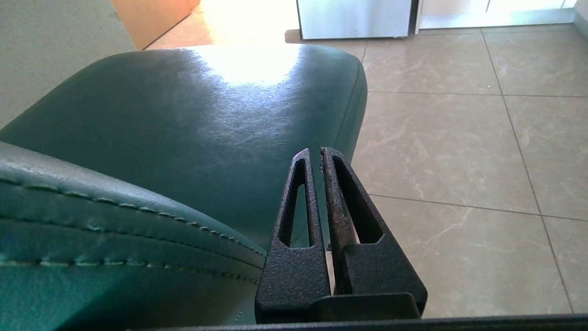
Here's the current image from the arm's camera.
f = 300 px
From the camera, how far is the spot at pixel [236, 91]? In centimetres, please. Roughly 29.9 centimetres.
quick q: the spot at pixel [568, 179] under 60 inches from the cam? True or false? True
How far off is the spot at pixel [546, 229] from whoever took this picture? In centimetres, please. Somewhere near 77.1 centimetres.
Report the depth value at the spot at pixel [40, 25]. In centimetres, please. About 58.4 centimetres from the camera.
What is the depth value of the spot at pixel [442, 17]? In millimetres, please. Looks like 1593 millimetres.
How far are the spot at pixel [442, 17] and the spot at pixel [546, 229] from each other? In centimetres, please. 128.3 centimetres
